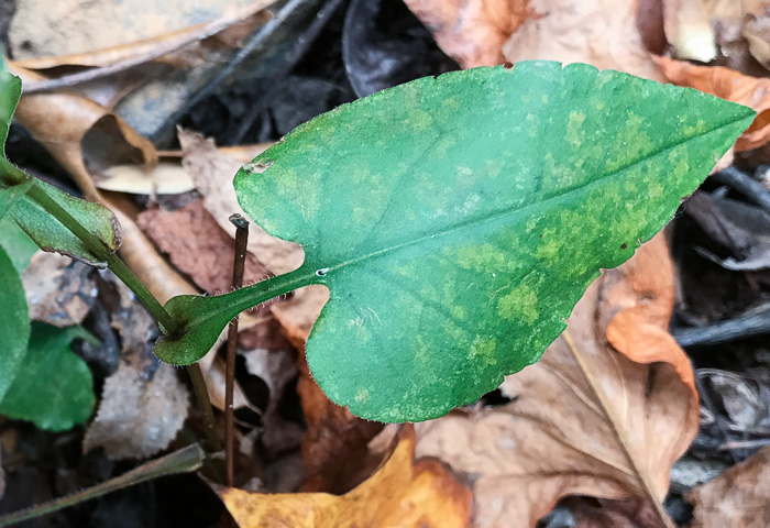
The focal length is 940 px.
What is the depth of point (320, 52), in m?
0.215
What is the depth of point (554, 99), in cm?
13.7
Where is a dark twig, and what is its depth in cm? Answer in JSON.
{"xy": [233, 344], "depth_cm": 17.3}
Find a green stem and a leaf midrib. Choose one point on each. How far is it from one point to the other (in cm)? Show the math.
Green stem: pixel (95, 248), depth ≈ 13.8 cm
Leaf midrib: pixel (523, 208), depth ≈ 13.9 cm
Offset across the image ≈ 6.3 cm
Depth offset = 13.9 − 13.8 = 0.1 cm
Total distance = √(offset across the image² + depth offset²) = √(6.3² + 0.1²) = 6.3 cm
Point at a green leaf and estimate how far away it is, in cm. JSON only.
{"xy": [471, 220], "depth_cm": 14.0}
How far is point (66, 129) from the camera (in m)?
0.198
